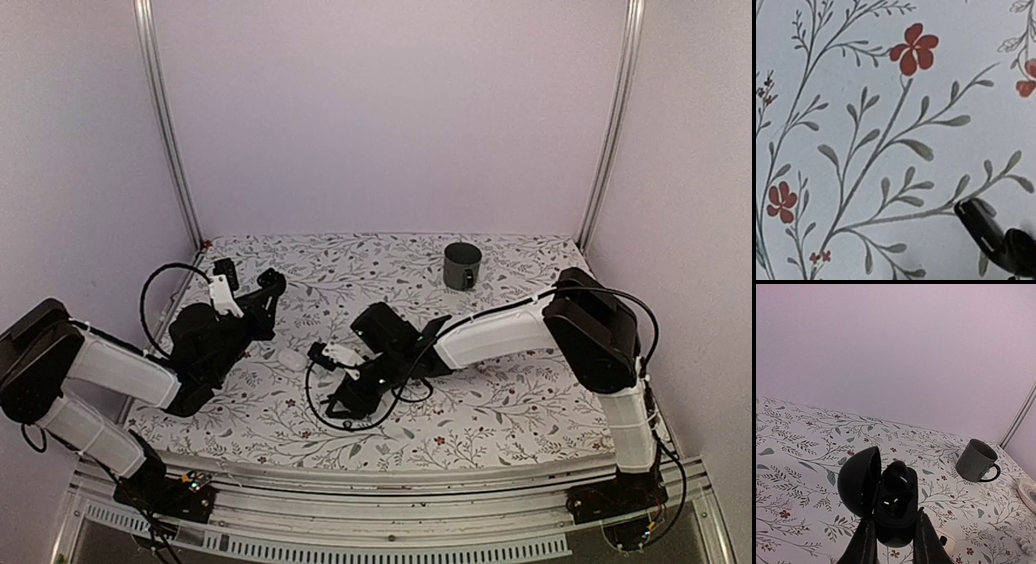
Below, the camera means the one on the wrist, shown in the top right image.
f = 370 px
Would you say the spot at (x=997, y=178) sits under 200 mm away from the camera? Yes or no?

Yes.

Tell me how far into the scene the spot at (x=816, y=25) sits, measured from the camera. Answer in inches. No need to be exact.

6 in or so.

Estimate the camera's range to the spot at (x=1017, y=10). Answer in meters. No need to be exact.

Somewhere near 0.12 m.

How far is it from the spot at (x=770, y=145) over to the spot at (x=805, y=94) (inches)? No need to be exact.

About 1 in apart.

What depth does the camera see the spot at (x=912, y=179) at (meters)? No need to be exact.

0.12 m or so.

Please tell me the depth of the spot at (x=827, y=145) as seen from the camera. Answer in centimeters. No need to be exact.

I'd estimate 14 cm.

